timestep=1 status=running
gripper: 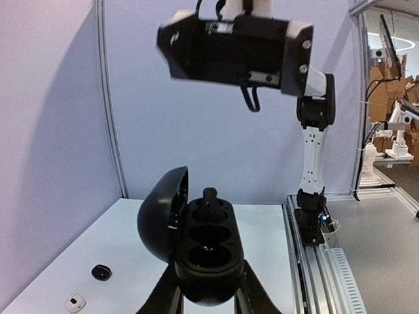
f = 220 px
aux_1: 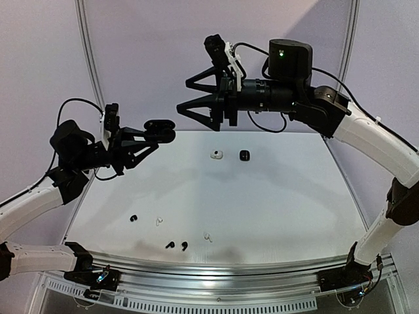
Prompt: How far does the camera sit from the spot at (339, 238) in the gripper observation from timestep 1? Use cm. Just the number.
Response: 56.6

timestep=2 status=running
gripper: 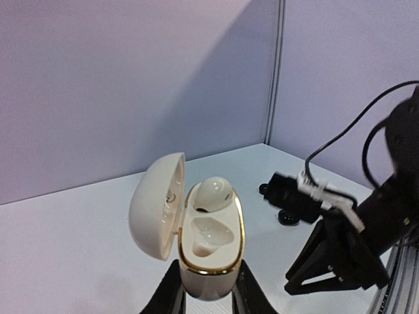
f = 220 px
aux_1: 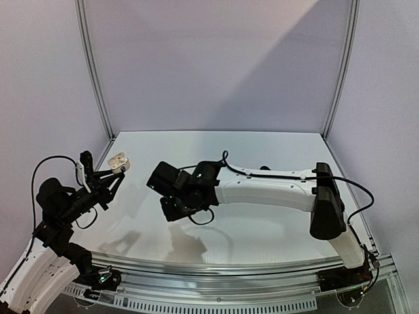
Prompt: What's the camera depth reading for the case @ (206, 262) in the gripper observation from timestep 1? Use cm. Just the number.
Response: 7.5

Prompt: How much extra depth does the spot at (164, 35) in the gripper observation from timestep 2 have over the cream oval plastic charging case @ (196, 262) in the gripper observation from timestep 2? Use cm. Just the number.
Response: 52.6

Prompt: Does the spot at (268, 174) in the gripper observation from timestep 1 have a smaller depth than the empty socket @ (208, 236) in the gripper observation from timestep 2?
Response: No

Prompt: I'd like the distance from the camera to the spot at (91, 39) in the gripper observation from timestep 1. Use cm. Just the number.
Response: 74.5

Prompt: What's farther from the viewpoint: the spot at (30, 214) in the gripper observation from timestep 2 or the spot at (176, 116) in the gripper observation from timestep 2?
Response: spot at (176, 116) in the gripper observation from timestep 2

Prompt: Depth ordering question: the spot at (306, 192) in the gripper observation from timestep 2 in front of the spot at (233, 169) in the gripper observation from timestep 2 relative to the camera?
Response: Yes

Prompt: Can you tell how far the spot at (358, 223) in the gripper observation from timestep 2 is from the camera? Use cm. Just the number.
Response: 15.9

